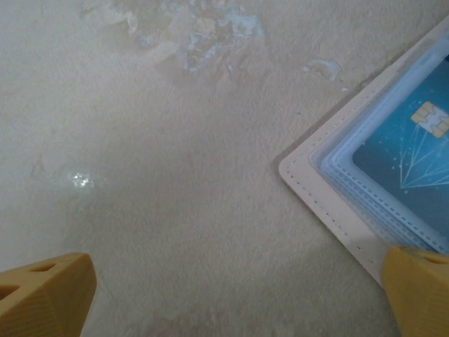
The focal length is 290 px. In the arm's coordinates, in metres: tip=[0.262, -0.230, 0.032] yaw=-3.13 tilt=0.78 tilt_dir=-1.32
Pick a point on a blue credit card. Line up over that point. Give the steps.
Blue credit card: at (419, 154)
Spot straight below the gripper: (246, 259)
Offset right in the picture ≈ 0.061 m
Offset up in the picture ≈ 0.035 m
Picture right, in the arm's axes = (cos(yaw), sin(yaw)) = (cos(-3.13), sin(-3.13)) = (-1.000, -0.012)
Picture up, in the arm's axes = (-sin(yaw), cos(yaw)) = (0.012, -1.000)
Move = offset right × picture right + offset up × picture up = 0.061 × (-1.000, -0.012) + 0.035 × (0.012, -1.000) = (-0.061, -0.036) m
New position = tip + move = (0.262, -0.230) + (-0.061, -0.036) = (0.201, -0.266) m
Distance to move = √((-0.061)² + (-0.036)²) = 0.071 m
Lined up already (within 0.02 m)? 0.071 ≥ 0.02, so no
